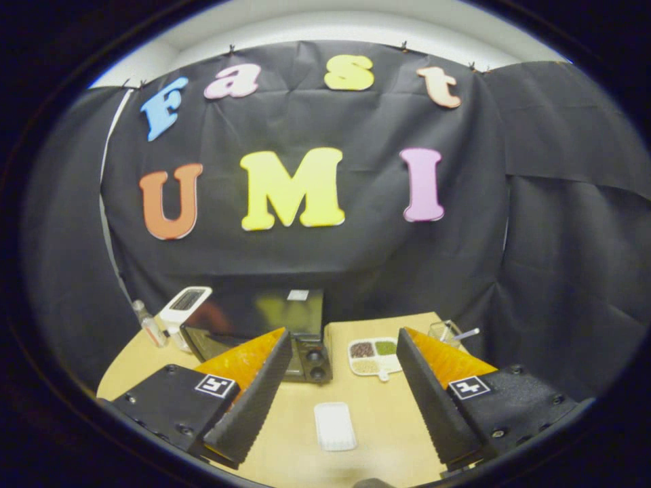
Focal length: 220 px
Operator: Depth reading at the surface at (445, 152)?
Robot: about 64 cm
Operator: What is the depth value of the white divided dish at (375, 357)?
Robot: about 51 cm
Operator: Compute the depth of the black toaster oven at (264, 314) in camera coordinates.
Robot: about 47 cm
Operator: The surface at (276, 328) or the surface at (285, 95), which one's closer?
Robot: the surface at (276, 328)
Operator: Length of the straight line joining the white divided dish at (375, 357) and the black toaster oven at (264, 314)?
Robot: about 33 cm
